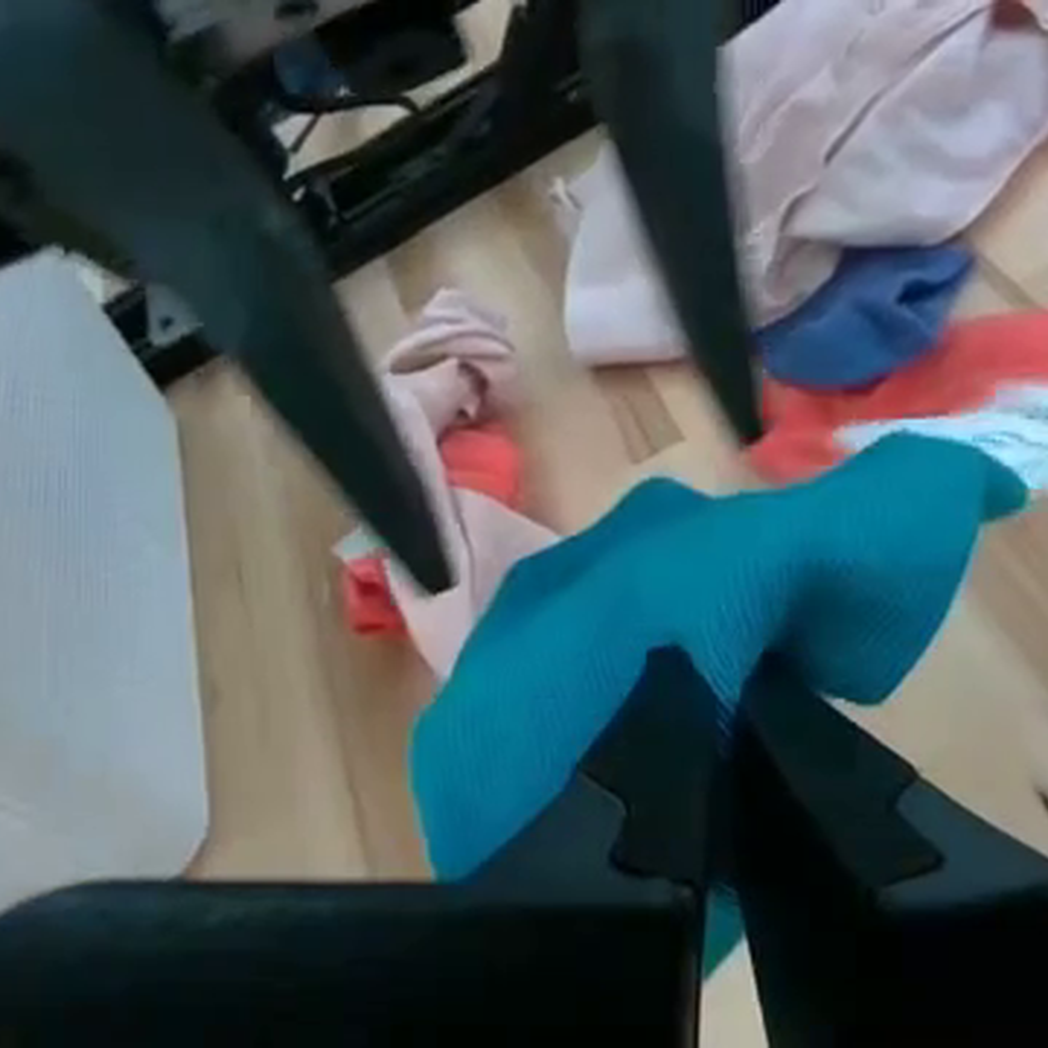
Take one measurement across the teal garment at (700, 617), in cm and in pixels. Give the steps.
Physical size: about 8.6 cm
Opposite edges: (414, 737), (1021, 483)
Size in the image = sqrt((1021 - 414)^2 + (737 - 483)^2) = 658 px
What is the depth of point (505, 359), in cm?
36.8
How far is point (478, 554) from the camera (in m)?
0.323
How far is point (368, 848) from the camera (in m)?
0.321
